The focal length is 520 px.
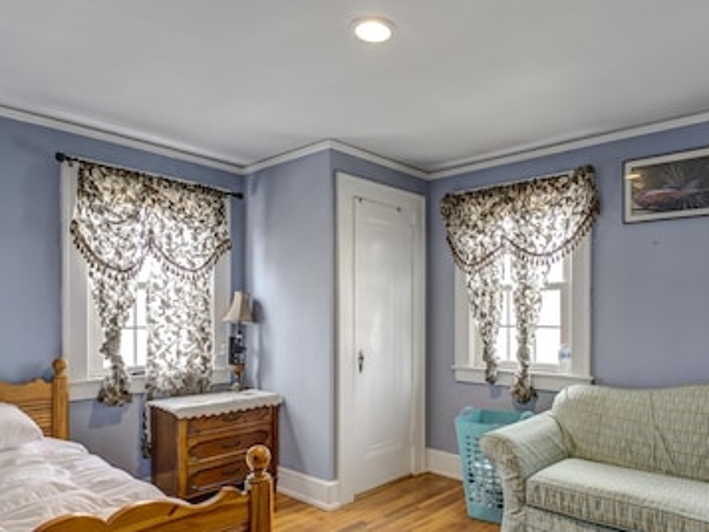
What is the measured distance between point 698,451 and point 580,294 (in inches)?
47.0

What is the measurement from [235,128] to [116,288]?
1258 millimetres

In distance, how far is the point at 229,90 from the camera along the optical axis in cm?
291

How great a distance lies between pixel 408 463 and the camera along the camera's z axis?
3954 millimetres

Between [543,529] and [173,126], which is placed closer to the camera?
[543,529]

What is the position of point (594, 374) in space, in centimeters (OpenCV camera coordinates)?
(156, 70, 312)

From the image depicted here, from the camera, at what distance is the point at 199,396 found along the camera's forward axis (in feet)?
12.4

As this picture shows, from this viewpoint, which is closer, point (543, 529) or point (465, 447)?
point (543, 529)

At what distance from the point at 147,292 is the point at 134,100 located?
1.25m

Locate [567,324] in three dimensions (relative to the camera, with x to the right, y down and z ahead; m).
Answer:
(1.45, 0.40, 3.33)

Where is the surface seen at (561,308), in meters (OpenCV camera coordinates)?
(1.43, 0.30, 3.39)

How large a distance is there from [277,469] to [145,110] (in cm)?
253

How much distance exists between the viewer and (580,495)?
2223mm

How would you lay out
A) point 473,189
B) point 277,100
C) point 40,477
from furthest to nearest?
point 473,189 > point 277,100 > point 40,477

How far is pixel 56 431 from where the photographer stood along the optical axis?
321 cm

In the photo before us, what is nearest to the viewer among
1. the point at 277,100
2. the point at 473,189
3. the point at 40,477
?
the point at 40,477

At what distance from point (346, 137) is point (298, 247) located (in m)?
0.82

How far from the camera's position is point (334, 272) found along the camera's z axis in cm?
354

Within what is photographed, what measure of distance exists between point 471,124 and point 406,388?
200cm

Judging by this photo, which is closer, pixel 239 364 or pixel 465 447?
pixel 465 447

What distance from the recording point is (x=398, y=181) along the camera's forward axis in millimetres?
4042

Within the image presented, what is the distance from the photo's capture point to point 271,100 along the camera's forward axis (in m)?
3.00

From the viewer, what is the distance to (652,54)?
88.0 inches
